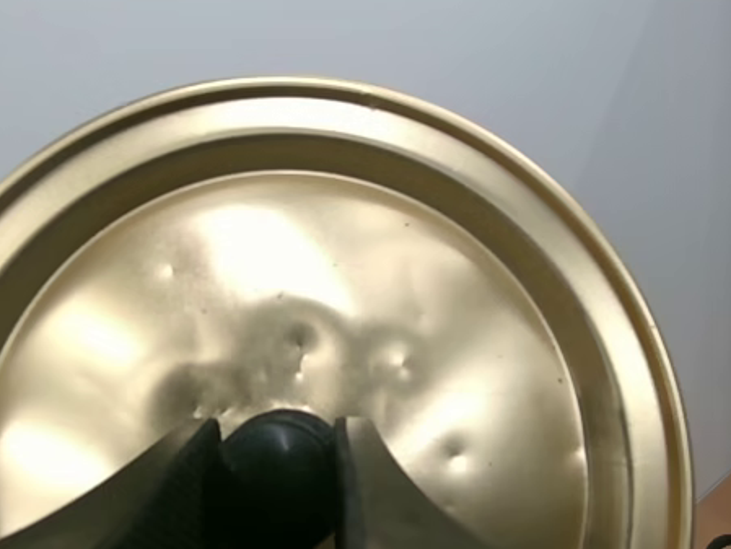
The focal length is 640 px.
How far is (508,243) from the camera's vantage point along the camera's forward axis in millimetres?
145

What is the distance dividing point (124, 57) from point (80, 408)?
11.77 inches

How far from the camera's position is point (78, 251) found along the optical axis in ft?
0.467

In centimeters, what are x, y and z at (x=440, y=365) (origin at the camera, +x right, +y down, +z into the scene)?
(1.7, 2.1, 14.3)

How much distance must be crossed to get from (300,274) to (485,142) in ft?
0.167

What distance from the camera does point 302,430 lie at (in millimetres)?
118

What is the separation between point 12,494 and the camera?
0.133 m

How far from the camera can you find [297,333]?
142mm

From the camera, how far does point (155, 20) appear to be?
14.99 inches

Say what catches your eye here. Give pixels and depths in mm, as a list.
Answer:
- round gold-coloured metal lid (305, 272): 145 mm
- round black knob (277, 486): 113 mm

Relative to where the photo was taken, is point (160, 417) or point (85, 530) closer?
point (85, 530)

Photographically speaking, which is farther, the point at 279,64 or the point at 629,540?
the point at 279,64

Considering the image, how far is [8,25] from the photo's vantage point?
0.346 m

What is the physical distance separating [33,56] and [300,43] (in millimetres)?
165

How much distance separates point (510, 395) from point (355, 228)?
51 mm

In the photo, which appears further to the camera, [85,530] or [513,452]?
[513,452]

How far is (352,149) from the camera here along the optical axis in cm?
14.3

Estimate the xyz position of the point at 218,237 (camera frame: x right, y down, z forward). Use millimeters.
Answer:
(-34, -9, 145)
